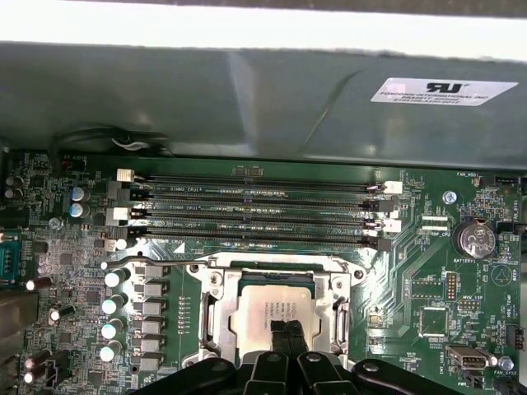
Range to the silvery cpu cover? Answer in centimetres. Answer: 18.1 cm
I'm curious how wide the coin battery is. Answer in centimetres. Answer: 2.3 cm
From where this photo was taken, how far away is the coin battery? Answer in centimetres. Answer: 18.3 cm
